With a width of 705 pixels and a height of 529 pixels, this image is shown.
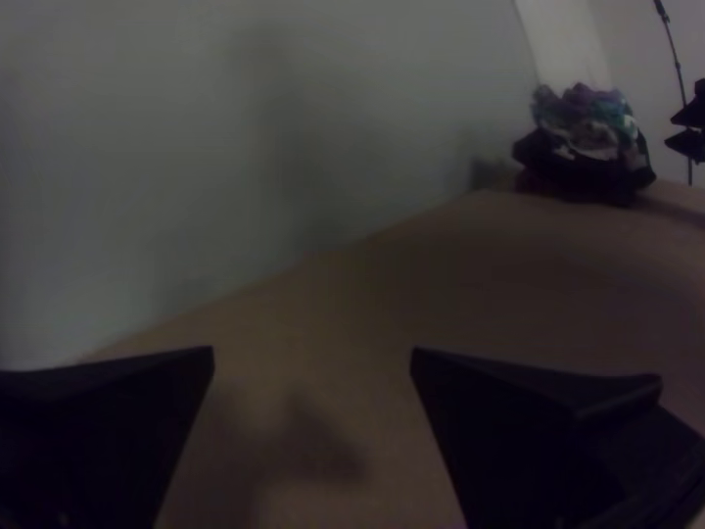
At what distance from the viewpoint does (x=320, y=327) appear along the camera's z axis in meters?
0.377

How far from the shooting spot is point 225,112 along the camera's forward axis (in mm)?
568

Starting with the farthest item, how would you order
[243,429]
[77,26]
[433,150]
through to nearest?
1. [433,150]
2. [77,26]
3. [243,429]

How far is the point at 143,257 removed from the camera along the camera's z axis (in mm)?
563

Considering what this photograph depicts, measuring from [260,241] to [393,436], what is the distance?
21.18 inches

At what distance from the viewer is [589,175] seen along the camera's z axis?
51.2cm

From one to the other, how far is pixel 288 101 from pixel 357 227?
32.5cm

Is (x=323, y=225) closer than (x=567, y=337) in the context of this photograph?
No

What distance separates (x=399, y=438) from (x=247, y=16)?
2.417 feet

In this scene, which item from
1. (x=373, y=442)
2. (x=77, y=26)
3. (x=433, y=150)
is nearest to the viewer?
(x=373, y=442)

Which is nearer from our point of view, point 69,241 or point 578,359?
point 578,359

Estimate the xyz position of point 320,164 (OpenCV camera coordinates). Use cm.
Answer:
(-6.5, -21.5, 69.9)

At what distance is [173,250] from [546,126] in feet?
2.624

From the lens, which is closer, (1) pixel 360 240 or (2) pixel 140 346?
(2) pixel 140 346

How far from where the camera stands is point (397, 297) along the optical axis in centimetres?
39.9

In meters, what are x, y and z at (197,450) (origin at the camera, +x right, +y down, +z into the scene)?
(-0.126, 0.157, 0.231)

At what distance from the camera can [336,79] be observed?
66.0 centimetres

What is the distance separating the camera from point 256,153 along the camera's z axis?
623 mm

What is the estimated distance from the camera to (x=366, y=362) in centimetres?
30.1

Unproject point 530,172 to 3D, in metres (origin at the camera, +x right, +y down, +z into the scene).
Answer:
(0.404, -0.204, 0.667)

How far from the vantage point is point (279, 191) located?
0.670 meters

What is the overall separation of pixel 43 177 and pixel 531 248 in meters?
0.821

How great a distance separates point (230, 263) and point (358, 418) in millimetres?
503
